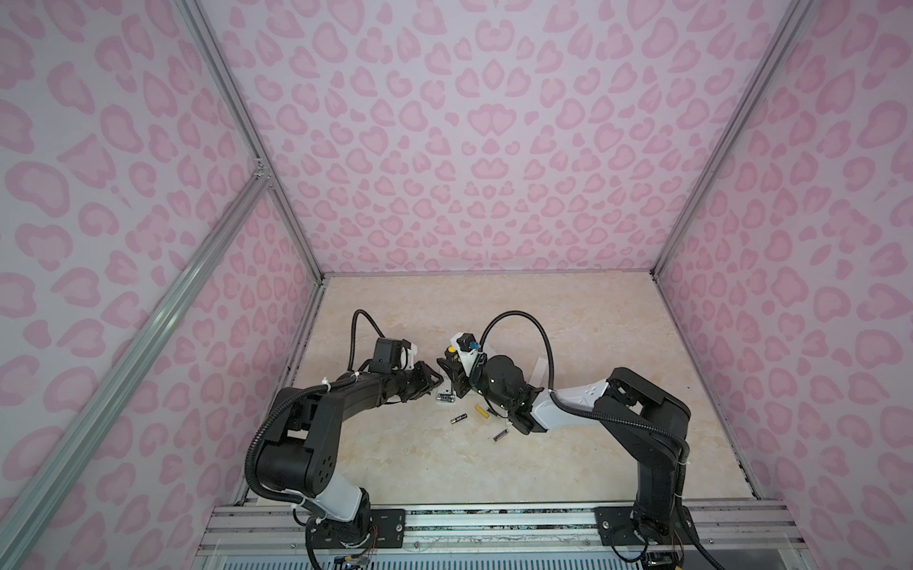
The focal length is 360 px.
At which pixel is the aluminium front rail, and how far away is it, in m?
(464, 531), 0.759 m
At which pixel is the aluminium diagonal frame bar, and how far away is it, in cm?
(109, 392), 52.5 cm
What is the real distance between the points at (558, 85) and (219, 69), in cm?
74.3
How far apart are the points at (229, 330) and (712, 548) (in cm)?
115.8
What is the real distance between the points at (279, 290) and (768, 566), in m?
1.340
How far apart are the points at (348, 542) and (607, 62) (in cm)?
114.0
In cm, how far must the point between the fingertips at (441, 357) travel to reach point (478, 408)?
17.9
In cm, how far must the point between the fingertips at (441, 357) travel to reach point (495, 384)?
20.2
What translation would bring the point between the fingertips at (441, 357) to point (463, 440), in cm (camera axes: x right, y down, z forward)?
5.4, 20.6, 1.4
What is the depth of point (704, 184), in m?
0.991
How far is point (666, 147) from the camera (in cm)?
93.7
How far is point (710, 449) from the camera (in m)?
0.862
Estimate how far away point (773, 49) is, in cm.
75.5
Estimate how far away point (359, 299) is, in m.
1.172
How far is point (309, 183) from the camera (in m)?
0.995
